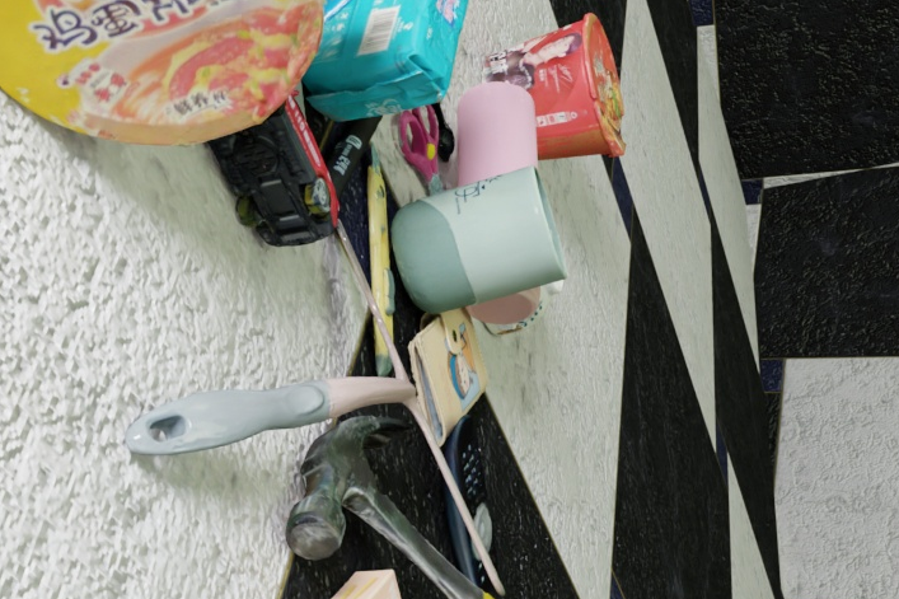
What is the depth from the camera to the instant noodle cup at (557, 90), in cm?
111.6
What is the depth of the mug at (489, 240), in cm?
82.2
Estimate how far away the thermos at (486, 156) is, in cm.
92.8
